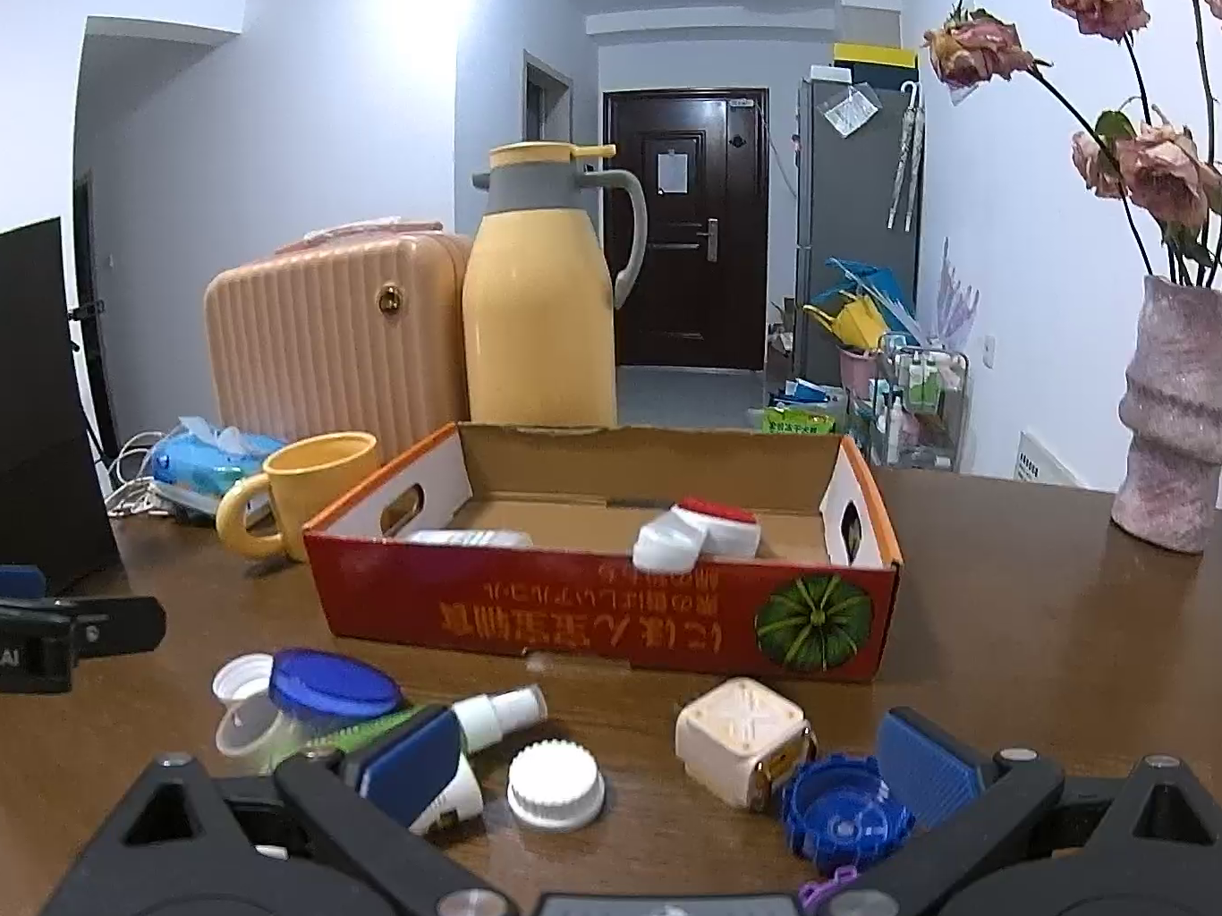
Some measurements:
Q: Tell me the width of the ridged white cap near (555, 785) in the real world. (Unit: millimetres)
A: Best guess: 41 millimetres.
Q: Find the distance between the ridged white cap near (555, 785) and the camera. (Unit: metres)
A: Approximately 0.254 metres.
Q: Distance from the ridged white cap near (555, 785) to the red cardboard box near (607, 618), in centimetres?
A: About 10.2 centimetres.
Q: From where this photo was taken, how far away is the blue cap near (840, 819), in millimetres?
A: Roughly 240 millimetres from the viewpoint.
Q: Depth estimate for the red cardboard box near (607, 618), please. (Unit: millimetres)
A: It's about 335 millimetres away.
